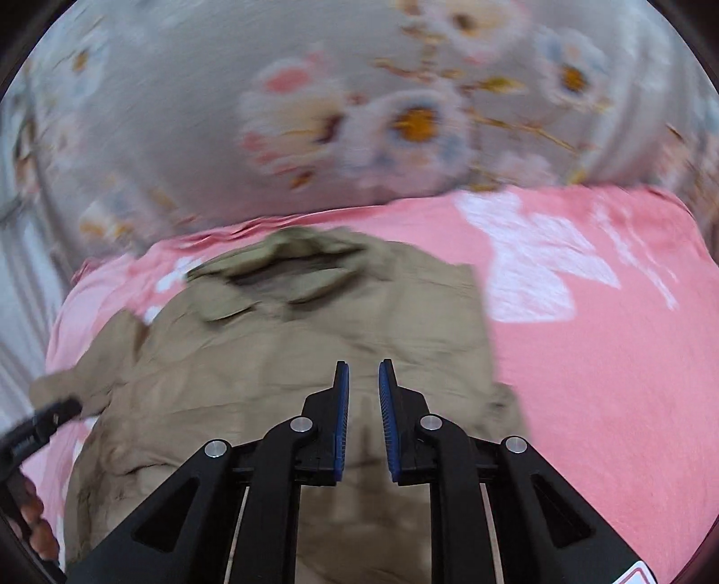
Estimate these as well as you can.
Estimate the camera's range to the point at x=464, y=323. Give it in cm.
The point at x=464, y=323 sits about 22.4 cm away.
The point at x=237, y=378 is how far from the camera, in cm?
The camera is 24.9 cm from the point at x=237, y=378.
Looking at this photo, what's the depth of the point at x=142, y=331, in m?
0.334 m.
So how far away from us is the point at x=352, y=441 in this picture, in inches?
That's 7.1 in.
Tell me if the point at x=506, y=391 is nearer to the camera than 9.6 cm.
no
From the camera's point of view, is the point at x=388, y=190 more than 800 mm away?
no
